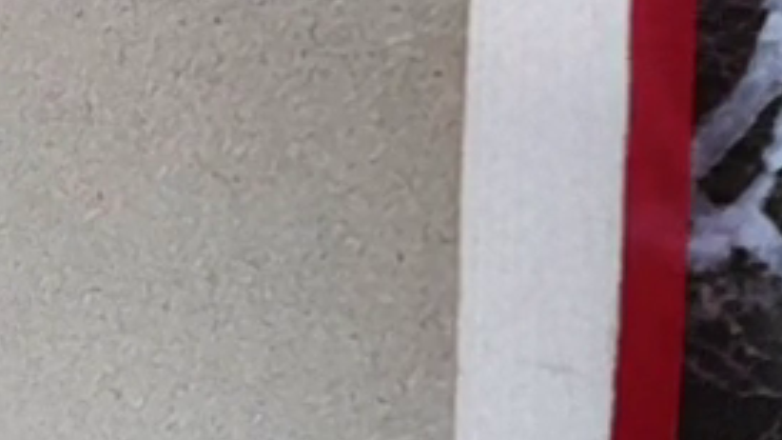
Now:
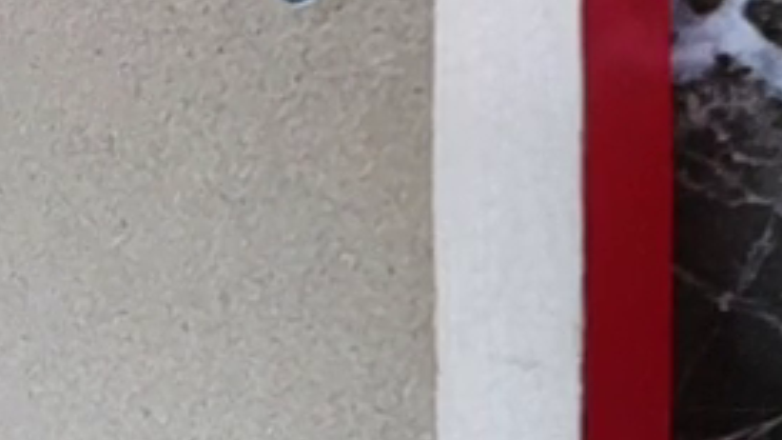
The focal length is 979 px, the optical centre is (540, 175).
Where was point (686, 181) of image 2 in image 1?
[697, 369]
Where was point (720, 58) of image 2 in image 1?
[737, 252]
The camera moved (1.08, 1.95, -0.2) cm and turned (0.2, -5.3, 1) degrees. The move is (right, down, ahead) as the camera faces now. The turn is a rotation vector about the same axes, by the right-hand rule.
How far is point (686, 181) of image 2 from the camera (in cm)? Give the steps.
Match in image 1: (697, 369)
Lens distortion: small
Without the rotation = (697, 369) rotated by (-0.2, 5.3, -1) degrees = (795, 373)
Shift in y = 373 - 181 = 192 px
Pixels from centre = 373 - 175 = 198 px
Depth = (focal length * move down - pixels from centre * move ahead) / shift = (979 * 1.95 - 198 * (-0.2)) / 192 = (1909.05 - (-39.6)) / 192 = 1948.65 / 192 = 10.1 cm
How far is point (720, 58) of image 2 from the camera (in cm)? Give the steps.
Match in image 1: (737, 252)
Lens distortion: small
Without the rotation = (737, 252) rotated by (-0.2, 5.3, -1) degrees = (835, 253)
Shift in y = 253 - 58 = 195 px
Pixels from centre = 253 - 175 = 78 px
Depth = (focal length * move down - pixels from centre * move ahead) / shift = (979 * 1.95 - 78 * (-0.2)) / 195 = (1909.05 - (-15.6)) / 195 = 1924.65 / 195 = 9.9 cm
